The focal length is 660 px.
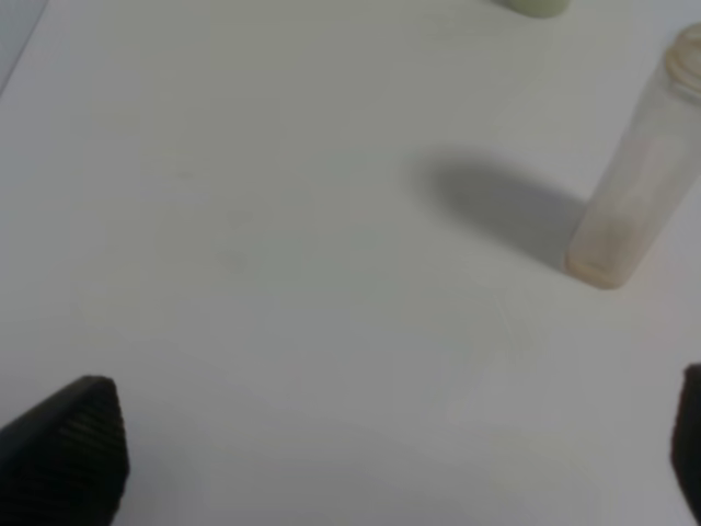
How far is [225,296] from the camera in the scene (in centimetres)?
38.1

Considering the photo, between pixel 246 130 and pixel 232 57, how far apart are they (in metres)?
0.08

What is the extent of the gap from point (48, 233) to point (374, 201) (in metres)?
0.20

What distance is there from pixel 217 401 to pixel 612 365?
0.715 ft

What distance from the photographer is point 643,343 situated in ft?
1.26

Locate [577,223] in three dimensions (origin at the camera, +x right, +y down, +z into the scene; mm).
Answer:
(143, -29, 431)

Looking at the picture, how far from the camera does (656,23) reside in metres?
0.56

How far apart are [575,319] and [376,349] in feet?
0.39

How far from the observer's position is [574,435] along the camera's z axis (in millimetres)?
350

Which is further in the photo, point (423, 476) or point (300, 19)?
point (300, 19)

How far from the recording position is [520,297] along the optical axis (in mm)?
396

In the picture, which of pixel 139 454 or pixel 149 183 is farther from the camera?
pixel 149 183

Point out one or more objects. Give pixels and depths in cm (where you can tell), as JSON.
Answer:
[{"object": "bottle", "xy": [638, 187], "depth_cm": 34.1}, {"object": "pale green cup", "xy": [536, 6]}]

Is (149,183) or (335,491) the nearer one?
(335,491)

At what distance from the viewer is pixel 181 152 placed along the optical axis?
0.44 m

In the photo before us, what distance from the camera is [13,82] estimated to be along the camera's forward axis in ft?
1.54

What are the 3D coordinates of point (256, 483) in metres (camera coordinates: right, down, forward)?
(-0.048, 0.105, 0.324)

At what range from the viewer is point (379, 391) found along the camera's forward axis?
1.166 ft
